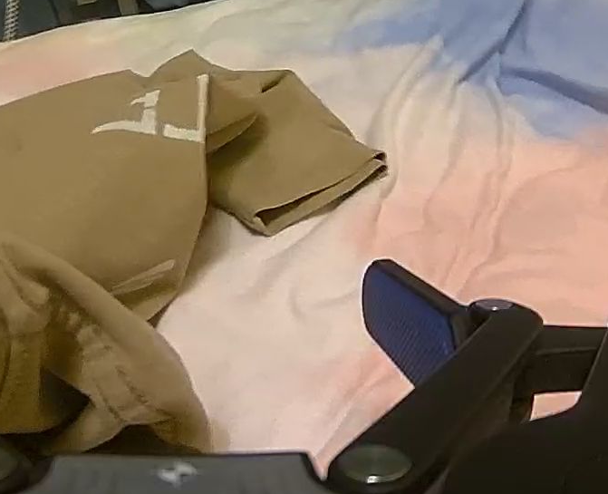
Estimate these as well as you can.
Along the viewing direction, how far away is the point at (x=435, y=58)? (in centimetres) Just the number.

42.9

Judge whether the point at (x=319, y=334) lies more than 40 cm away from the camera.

no

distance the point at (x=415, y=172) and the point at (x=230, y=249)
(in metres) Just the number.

0.108

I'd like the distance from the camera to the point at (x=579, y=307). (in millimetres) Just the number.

264

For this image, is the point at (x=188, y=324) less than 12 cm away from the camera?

no

